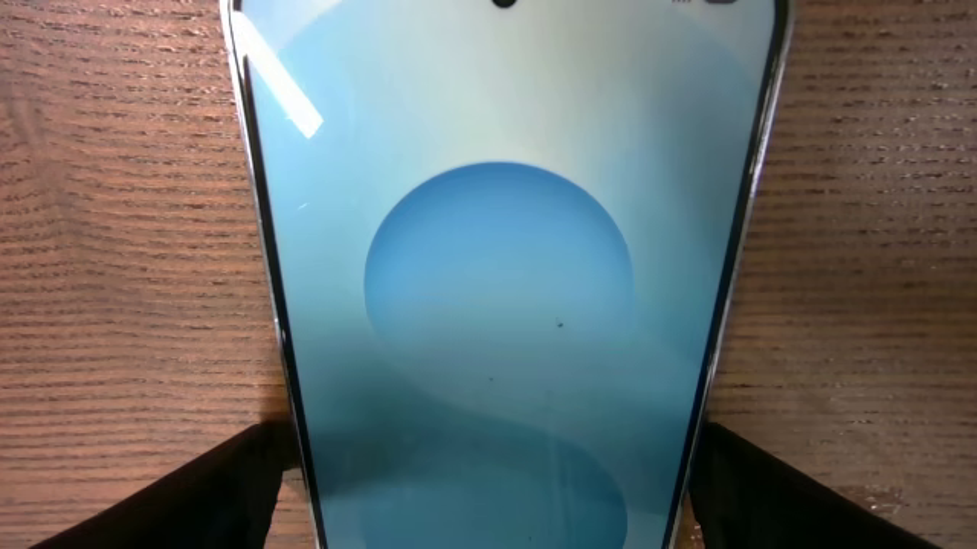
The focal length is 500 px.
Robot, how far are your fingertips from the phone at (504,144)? 5.9 cm
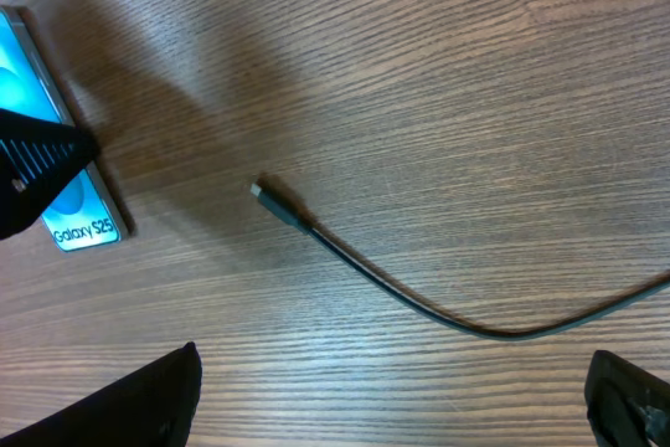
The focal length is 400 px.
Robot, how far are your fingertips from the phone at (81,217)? 26.9 cm
